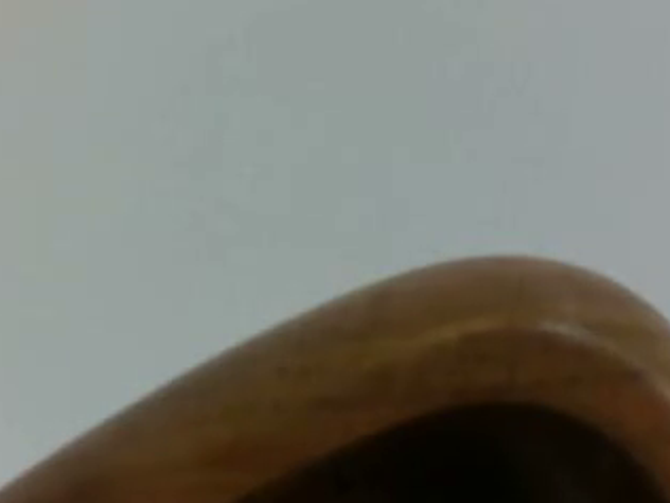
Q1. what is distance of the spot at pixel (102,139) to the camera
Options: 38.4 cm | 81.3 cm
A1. 38.4 cm

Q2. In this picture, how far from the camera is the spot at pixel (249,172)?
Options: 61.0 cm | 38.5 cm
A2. 38.5 cm

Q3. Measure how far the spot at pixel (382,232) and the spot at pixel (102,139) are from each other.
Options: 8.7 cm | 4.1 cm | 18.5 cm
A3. 8.7 cm

